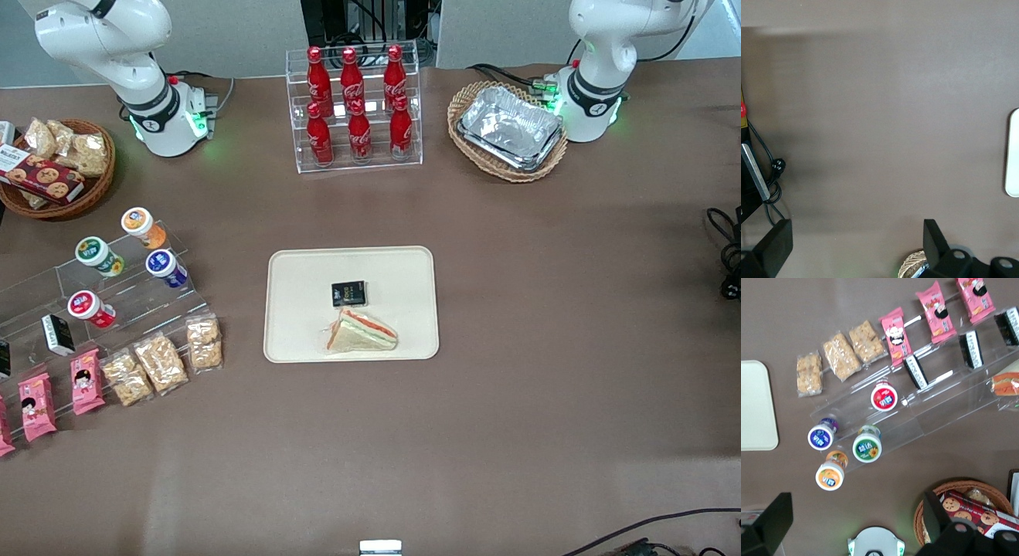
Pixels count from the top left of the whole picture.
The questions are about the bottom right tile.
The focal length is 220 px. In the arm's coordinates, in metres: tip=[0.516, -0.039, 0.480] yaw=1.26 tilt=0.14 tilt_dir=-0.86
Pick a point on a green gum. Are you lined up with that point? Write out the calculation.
Green gum: pixel (867, 447)
Going straight down, the gripper lands at: (880, 405)
Gap right in the picture ≈ -0.022 m
Gap up in the picture ≈ -0.068 m
Picture right, in the arm's axes = (cos(yaw), sin(yaw)) = (cos(1.26), sin(1.26)) = (0.306, 0.952)
Picture up, in the arm's axes = (-sin(yaw), cos(yaw)) = (-0.952, 0.306)
Move = gap right * picture right + gap up * picture up = -0.022 * (0.306, 0.952) + (-0.068) * (-0.952, 0.306) = (0.058, -0.042) m
Goal = tip + move = (0.516, -0.039) + (0.058, -0.042) = (0.574, -0.081) m
Length of the move = sqrt(0.058^2 + (-0.042)^2) = 0.072 m
Lined up (within 0.02 m)? 0.072 >= 0.02, so no
